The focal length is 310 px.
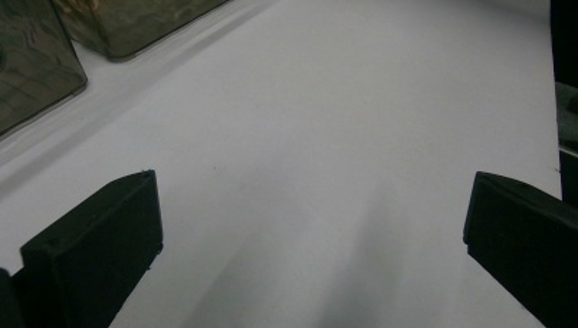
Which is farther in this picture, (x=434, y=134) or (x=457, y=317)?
(x=434, y=134)

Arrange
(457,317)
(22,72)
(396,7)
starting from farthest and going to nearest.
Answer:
(396,7) → (22,72) → (457,317)

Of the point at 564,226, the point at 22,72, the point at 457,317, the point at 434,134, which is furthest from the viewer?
the point at 434,134

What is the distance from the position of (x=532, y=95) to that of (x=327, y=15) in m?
0.173

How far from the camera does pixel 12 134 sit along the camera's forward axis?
15.6cm

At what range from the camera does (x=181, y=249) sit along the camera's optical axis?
129 mm

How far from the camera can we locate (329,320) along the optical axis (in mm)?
120

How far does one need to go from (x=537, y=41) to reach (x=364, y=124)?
0.736ft

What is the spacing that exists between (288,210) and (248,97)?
0.083 metres

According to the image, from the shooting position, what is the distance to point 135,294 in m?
0.117

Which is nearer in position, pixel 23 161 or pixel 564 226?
pixel 564 226

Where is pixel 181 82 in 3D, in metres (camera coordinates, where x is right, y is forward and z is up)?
(-0.067, 0.195, 0.051)

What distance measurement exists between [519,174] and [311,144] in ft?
0.398

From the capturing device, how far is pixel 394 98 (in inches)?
8.28

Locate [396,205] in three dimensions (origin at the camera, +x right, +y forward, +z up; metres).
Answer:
(0.053, 0.156, -0.020)

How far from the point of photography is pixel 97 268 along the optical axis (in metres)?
0.062

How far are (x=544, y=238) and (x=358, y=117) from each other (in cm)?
13.6

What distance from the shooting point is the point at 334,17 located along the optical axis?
27.2 centimetres

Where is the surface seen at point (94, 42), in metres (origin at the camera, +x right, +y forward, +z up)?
(-0.123, 0.194, 0.077)

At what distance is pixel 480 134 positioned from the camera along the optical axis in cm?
19.8

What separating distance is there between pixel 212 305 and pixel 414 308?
8.0 cm

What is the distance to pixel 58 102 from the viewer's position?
6.69 inches

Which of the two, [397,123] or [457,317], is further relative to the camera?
[397,123]
